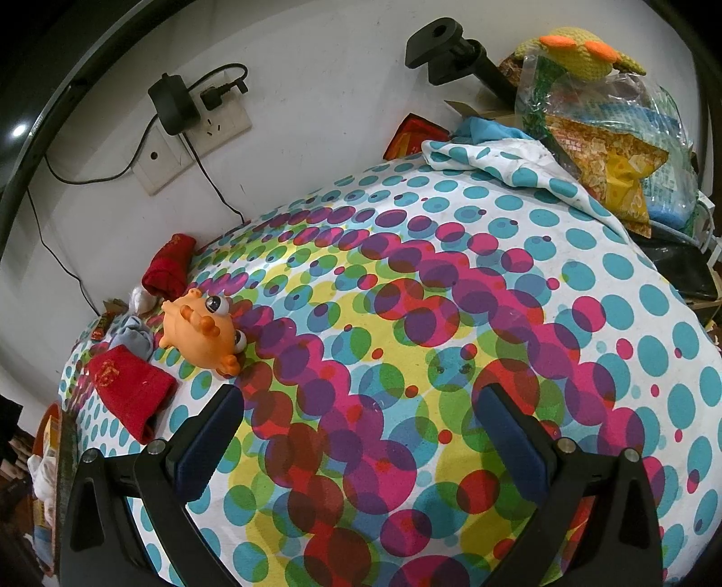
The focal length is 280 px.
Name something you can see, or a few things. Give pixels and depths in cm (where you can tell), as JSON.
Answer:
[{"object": "charger", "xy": [174, 106], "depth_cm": 18.0}, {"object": "orange fish toy", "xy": [203, 332], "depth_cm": 15.0}, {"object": "grey sock", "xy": [133, 339], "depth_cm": 21.4}, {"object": "yellow knitted toy", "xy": [587, 54]}, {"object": "dotted cloth", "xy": [406, 316], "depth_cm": 15.9}, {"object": "red sock", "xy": [131, 398], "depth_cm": 16.1}]

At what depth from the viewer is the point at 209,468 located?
0.223ft

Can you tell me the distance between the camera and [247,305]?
8.82 inches

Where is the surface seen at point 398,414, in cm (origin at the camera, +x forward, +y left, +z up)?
(12.3, -1.8, -5.1)

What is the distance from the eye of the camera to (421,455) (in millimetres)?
107

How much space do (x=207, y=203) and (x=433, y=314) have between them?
327 mm

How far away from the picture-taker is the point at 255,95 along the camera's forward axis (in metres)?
0.235

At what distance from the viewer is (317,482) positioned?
0.369ft

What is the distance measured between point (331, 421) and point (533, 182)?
22.7 cm

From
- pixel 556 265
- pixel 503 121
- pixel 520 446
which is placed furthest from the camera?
pixel 503 121

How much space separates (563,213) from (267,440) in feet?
0.847

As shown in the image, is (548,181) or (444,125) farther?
(444,125)

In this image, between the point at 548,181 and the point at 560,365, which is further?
the point at 548,181

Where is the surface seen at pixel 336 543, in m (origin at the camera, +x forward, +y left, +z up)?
(0.089, 0.010, -0.104)

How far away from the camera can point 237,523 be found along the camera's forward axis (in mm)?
106

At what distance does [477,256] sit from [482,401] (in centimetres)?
10.3

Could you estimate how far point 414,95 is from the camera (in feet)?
0.881

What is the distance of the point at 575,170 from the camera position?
0.166 meters
